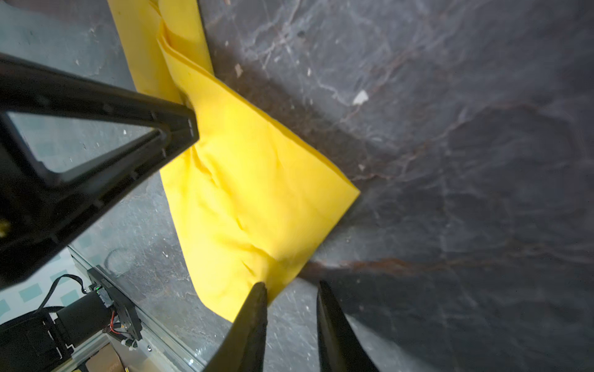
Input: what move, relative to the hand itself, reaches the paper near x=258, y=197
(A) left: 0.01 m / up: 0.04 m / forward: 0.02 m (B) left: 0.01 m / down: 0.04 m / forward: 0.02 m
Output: A
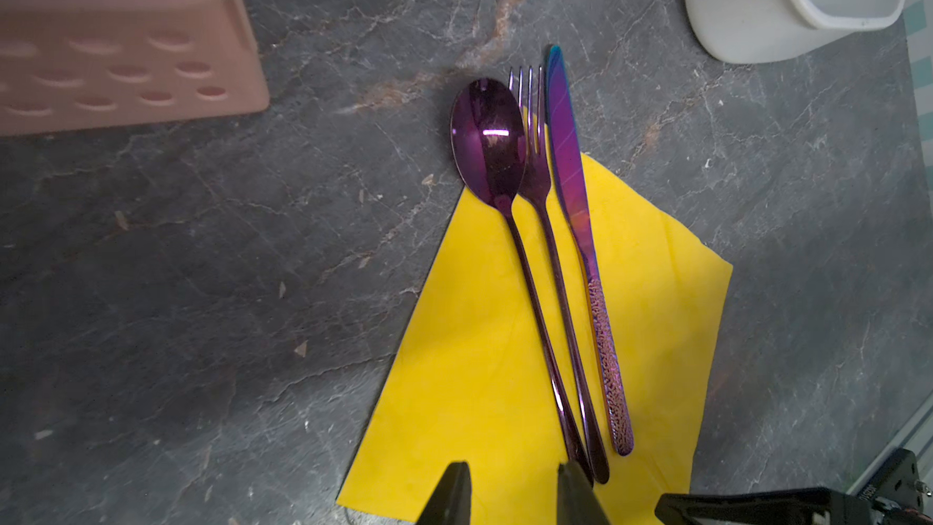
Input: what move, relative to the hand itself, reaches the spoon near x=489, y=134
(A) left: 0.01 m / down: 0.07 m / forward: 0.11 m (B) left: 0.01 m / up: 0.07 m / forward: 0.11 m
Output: B
